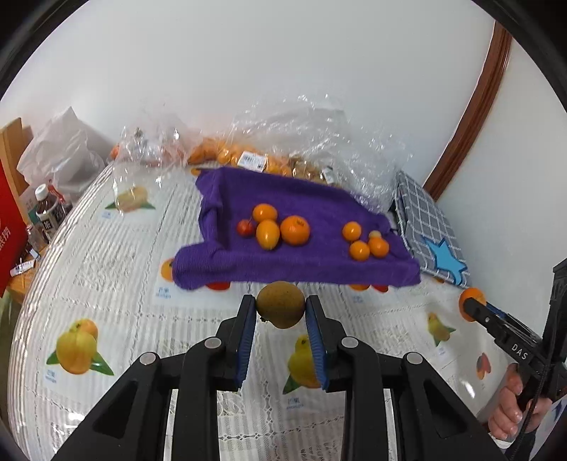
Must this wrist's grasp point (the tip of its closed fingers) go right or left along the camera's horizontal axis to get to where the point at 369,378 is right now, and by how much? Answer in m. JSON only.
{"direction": "right", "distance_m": 0.029}

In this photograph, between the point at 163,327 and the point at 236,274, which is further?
the point at 236,274

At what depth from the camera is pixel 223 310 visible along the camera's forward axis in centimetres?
21.8

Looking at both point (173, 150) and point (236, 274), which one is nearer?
point (236, 274)

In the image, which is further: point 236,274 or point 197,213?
point 197,213

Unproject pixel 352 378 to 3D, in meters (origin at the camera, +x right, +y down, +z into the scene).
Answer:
(0.024, 0.045, 0.062)

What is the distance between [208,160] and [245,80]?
20.9 centimetres

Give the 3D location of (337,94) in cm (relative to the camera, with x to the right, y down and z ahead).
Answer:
(14.1, -37.7, 43.5)

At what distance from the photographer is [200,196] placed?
0.343m

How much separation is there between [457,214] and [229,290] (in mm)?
759

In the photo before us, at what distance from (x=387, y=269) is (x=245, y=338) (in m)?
0.279

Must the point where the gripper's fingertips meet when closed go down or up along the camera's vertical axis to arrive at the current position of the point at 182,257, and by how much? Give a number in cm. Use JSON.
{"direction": "up", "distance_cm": 2.3}

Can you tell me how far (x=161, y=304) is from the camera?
19.7cm

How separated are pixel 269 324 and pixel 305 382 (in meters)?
0.073

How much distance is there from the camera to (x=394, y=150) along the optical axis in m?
0.363

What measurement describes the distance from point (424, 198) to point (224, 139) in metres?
0.555

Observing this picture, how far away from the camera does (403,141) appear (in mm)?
544

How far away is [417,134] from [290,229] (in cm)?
58.0

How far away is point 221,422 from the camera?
0.136m

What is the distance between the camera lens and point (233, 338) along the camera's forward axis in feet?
0.267

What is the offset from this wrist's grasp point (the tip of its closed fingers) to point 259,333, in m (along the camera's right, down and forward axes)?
(-0.023, 0.055, 0.082)

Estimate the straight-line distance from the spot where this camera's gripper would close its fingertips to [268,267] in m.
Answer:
0.116

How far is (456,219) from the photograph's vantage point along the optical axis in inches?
22.57

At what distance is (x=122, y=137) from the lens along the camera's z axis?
0.304m

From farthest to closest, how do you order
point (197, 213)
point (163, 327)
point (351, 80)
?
point (351, 80) > point (197, 213) > point (163, 327)

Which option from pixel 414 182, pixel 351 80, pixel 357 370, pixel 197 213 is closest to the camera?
pixel 357 370

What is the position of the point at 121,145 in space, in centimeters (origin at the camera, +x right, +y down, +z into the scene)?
(-28.4, -17.9, 28.1)
